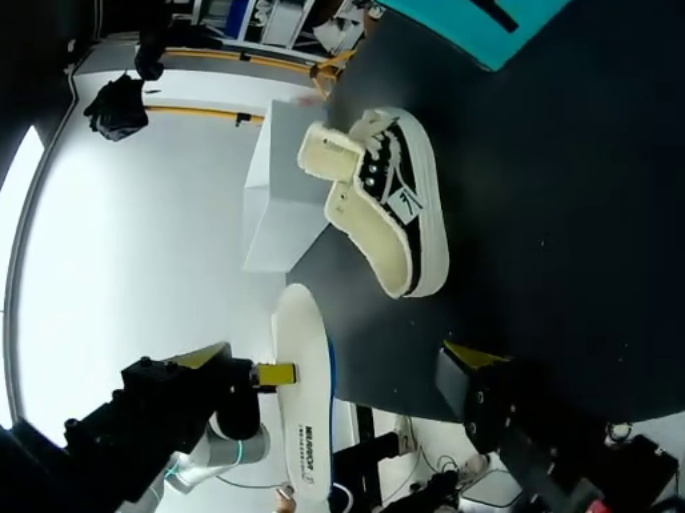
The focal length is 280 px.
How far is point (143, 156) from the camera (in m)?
1.544
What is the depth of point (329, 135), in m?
0.284
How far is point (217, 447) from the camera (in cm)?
31.0
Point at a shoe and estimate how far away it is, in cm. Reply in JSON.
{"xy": [383, 201], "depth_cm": 27.4}
